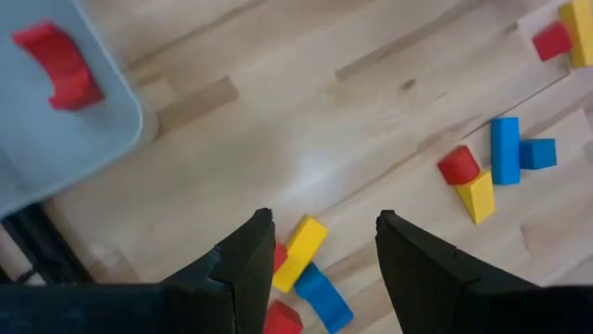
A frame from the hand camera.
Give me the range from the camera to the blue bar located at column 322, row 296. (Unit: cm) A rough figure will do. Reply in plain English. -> From the lens, the blue bar located at column 322, row 296 is about 30cm away.
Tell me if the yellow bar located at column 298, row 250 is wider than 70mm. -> no
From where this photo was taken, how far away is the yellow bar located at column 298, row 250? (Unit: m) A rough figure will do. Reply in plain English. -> The z-distance from the camera to the yellow bar located at column 298, row 250 is 0.29m.
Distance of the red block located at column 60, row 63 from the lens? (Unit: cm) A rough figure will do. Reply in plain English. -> From the lens, the red block located at column 60, row 63 is about 24cm away.
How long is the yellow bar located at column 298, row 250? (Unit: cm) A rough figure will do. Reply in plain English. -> The span of the yellow bar located at column 298, row 250 along its longest direction is 8cm.
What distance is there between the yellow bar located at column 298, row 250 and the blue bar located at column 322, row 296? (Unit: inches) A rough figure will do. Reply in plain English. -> Measured in 3D, the distance from the yellow bar located at column 298, row 250 to the blue bar located at column 322, row 296 is 2in.
